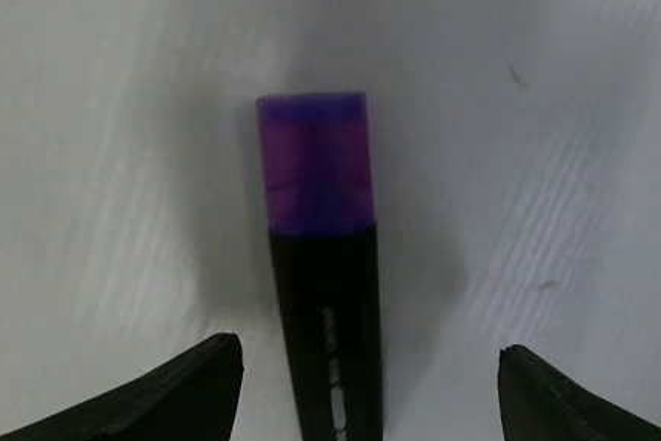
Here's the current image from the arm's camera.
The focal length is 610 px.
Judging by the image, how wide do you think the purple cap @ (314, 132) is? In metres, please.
0.025 metres
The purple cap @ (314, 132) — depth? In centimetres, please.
13.9 centimetres
